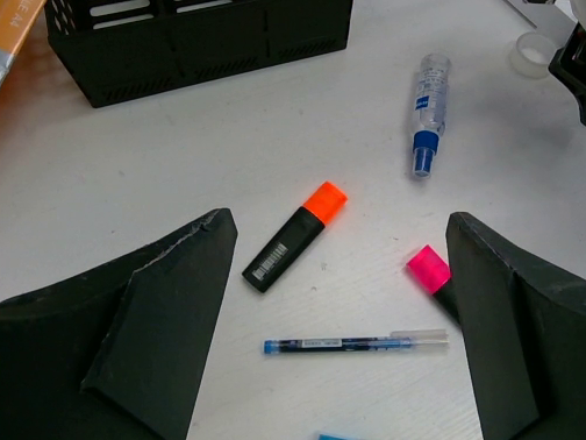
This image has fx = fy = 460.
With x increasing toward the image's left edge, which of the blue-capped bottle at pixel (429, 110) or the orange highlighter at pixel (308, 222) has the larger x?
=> the orange highlighter
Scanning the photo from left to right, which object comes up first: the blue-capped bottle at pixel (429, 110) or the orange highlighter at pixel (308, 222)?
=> the orange highlighter
